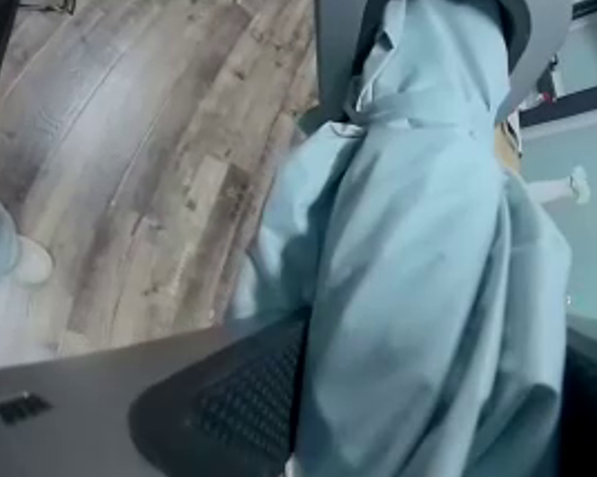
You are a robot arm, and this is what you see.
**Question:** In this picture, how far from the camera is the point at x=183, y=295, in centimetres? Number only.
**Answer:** 107.8

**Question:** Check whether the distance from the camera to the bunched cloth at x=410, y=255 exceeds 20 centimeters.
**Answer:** no

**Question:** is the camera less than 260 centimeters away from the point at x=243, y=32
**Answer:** yes

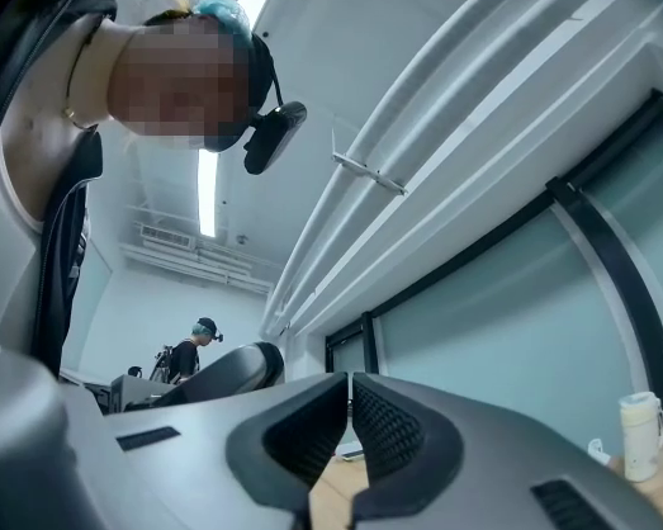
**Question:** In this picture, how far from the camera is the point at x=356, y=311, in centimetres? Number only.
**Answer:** 168.2

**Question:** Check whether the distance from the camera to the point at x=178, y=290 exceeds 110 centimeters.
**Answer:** yes

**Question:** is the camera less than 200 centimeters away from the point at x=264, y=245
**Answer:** no

